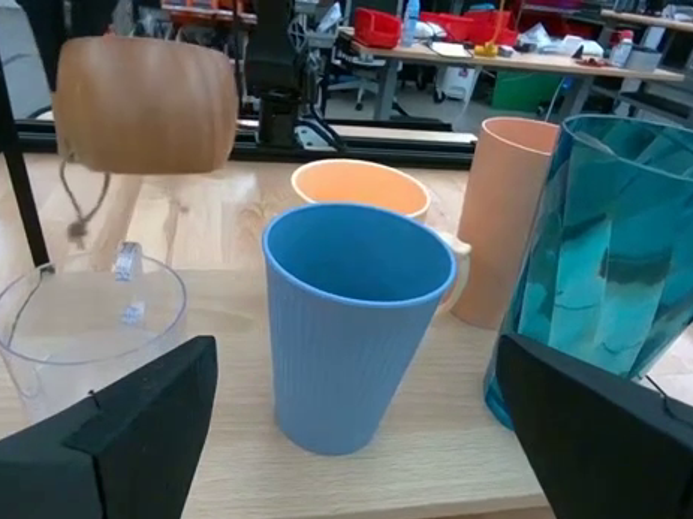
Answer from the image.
Input: Answer true or false: the teal tumbler is to the left of the blue cup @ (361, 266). Answer in JSON.
Output: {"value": "false"}
Input: Which side of the gripper, right or left, faces away from the tan mug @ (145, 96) in the camera image? Answer in JSON.
Output: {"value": "right"}
Input: From which side should air be blown at the tan mug to move it toward the photo's middle, right or left? Answer in JSON.
Output: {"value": "left"}
Input: After turning the printed photo 360 degrees, which side of the blue cup is the teal tumbler on, left or right? Answer in JSON.
Output: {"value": "right"}
Input: Which of the tan mug or the blue cup sits with a smaller gap to the image's lower border? Answer in JSON.
Output: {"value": "the blue cup"}
